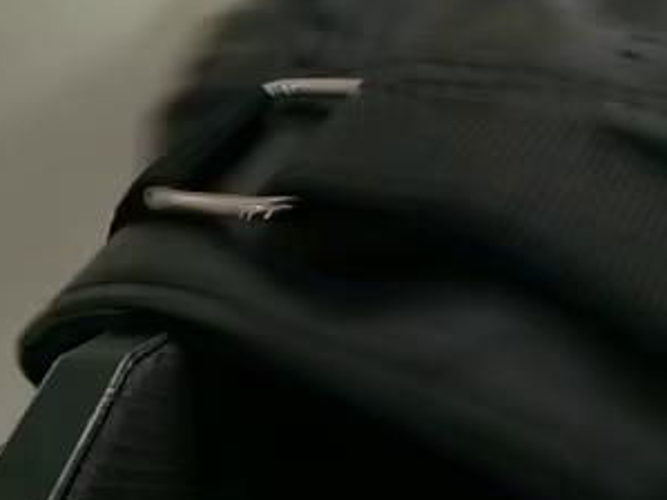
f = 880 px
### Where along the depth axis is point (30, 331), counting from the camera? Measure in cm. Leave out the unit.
9.9

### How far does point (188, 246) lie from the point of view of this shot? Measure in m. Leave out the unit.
0.099

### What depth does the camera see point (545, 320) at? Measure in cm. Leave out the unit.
9.4

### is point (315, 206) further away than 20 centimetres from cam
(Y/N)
N

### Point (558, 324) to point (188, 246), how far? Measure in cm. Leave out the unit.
4.1

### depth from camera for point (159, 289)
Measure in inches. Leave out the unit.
3.7

